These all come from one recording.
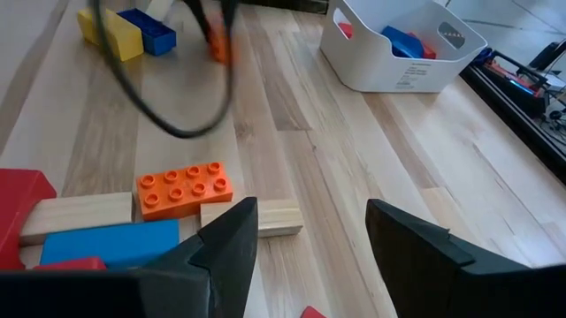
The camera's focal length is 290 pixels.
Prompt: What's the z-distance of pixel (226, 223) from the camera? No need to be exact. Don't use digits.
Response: eighty-three millimetres

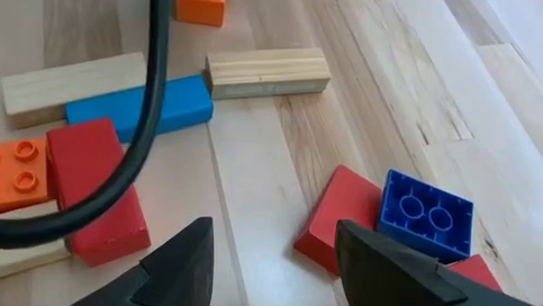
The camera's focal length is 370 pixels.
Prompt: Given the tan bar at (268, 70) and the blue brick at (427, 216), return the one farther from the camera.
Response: the tan bar

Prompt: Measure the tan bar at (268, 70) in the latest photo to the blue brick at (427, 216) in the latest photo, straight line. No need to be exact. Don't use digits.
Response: one hundred twenty millimetres

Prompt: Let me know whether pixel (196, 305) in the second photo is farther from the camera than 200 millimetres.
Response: nope

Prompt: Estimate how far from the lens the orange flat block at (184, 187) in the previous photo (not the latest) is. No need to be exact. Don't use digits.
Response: two hundred nine millimetres

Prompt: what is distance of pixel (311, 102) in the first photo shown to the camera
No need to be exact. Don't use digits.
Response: three hundred forty-three millimetres

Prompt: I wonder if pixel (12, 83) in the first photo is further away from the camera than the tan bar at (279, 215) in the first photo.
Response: yep

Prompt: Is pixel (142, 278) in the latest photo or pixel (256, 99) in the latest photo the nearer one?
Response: pixel (142, 278) in the latest photo

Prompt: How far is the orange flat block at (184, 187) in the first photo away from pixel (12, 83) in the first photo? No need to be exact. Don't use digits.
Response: two hundred millimetres

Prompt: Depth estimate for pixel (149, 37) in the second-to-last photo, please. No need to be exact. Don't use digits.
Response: three hundred twelve millimetres

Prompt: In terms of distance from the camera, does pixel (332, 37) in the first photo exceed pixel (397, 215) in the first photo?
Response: yep

